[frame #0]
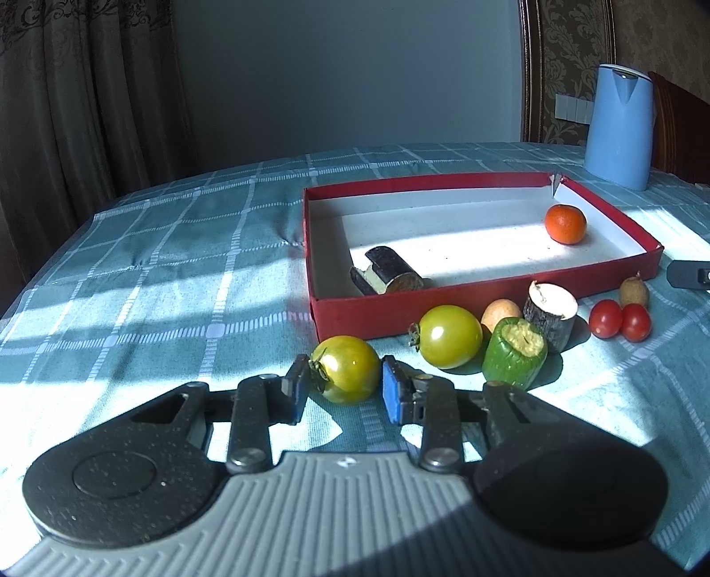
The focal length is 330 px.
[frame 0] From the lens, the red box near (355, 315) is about 18.0 cm away.
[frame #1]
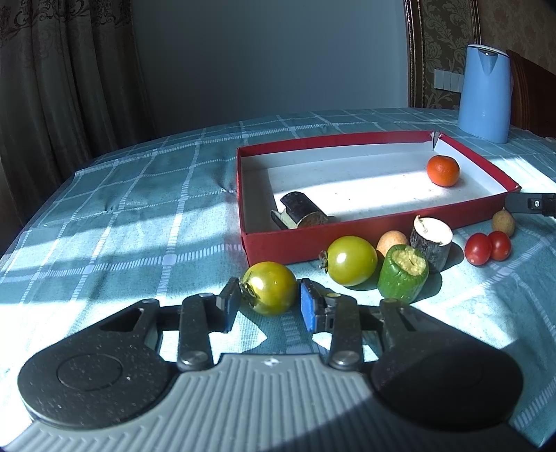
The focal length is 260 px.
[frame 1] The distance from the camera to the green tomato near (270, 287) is 14.0 cm.
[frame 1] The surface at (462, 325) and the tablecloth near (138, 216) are 32.4 cm apart.
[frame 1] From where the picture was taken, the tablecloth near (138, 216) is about 27.4 cm away.
